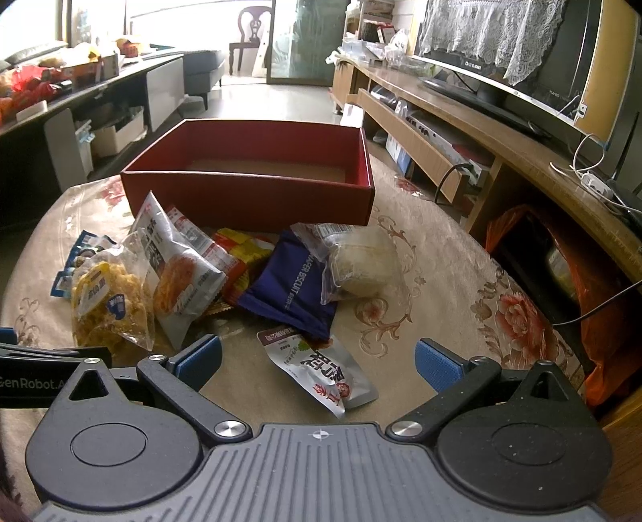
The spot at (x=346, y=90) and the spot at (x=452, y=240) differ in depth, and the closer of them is the spot at (x=452, y=240).
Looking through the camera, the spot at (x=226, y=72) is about 264.0 centimeters away.
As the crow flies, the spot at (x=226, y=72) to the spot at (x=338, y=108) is 197.4 centimeters.
